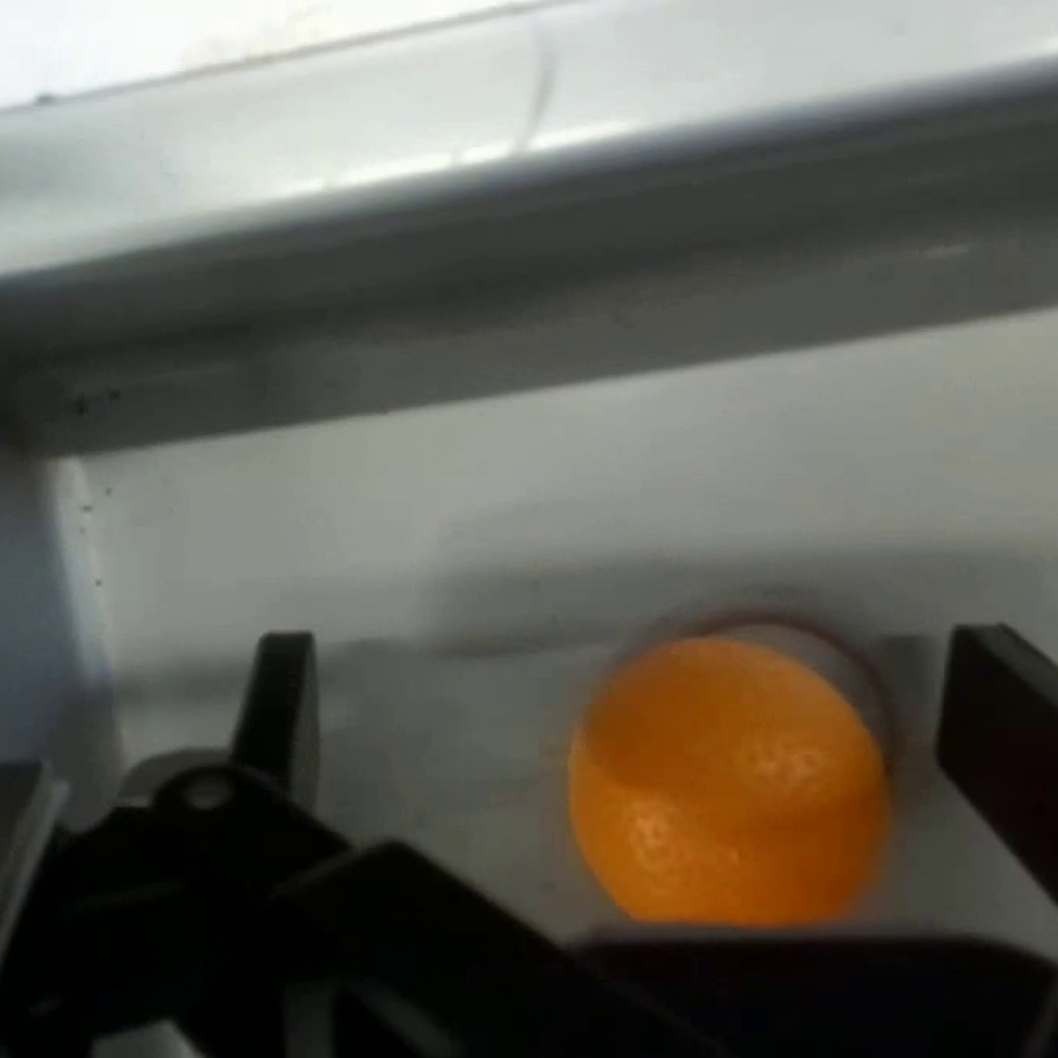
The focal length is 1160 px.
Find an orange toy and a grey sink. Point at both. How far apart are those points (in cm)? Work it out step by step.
Orange toy: pixel (726, 782), depth ~ 14.5 cm
Grey sink: pixel (185, 184), depth ~ 10.7 cm
Gap across the image ~ 8.7 cm
Depth gap = 14.5 - 10.7 = 3.8 cm
Total distance = sqrt(gap across the image**2 + depth gap**2) = sqrt(8.7**2 + 3.8**2) = 9.5 cm
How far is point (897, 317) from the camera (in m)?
0.163
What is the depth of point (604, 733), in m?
0.156
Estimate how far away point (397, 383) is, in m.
0.176
